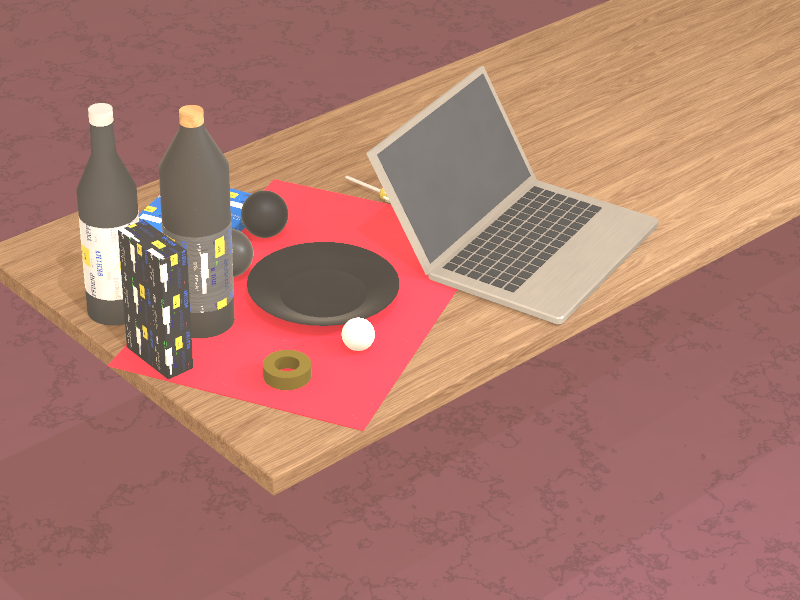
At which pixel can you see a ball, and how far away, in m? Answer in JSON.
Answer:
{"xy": [264, 214], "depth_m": 2.627}

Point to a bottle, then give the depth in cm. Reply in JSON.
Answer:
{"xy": [200, 220], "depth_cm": 236.5}

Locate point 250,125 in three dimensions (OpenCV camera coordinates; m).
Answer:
(-0.346, -0.404, 4.385)

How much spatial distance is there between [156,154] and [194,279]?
6.227 ft

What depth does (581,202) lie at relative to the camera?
274.2 cm

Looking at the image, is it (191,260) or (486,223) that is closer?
(191,260)

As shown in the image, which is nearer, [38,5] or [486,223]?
[486,223]

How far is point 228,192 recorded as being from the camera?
238.2 centimetres

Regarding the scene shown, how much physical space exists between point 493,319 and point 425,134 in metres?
0.292

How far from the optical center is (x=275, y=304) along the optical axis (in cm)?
251.5

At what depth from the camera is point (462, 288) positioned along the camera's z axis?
2.563m

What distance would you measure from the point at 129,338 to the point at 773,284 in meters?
1.818

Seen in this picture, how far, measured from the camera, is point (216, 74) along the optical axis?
4594mm

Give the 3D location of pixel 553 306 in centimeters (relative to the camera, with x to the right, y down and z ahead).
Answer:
(20.4, 0.9, 251.9)

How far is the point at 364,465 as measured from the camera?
132.16 inches

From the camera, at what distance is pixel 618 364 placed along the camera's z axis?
3.625 meters

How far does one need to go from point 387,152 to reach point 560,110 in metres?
0.531

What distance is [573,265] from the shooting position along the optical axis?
8.543ft

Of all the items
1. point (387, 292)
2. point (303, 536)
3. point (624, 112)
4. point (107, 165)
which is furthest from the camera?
point (303, 536)
